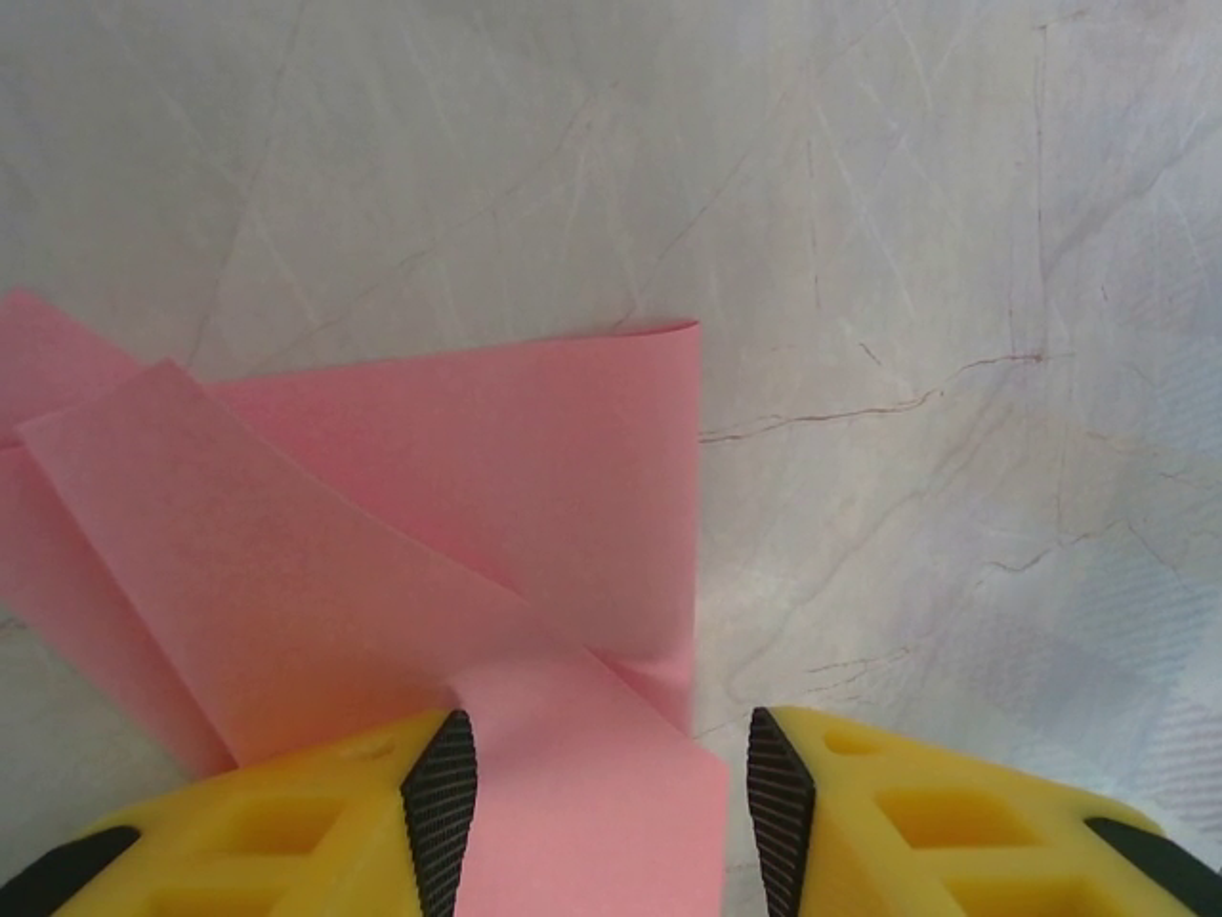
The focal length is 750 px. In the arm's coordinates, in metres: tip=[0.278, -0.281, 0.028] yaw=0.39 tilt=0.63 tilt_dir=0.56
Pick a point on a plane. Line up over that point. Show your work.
Plane: pixel (480, 554)
Spot straight below the gripper: (562, 703)
Gap right in the image ~ -0.010 m
Gap up in the image ~ 0.025 m
Image right, in the arm's axes = (cos(yaw), sin(yaw)) = (cos(0.39), sin(0.39)) = (0.925, 0.380)
Image up, in the arm's axes = (-sin(yaw), cos(yaw)) = (-0.380, 0.925)
Move = gap right * image right + gap up * image up = -0.010 * (0.925, 0.380) + 0.025 * (-0.380, 0.925) = (-0.019, 0.019) m
New position = tip + move = (0.278, -0.281) + (-0.019, 0.019) = (0.259, -0.262) m
Distance to move = sqrt((-0.019)**2 + 0.019**2) = 0.027 m
Already lined up (within 0.02 m)? 0.027 >= 0.02, so no
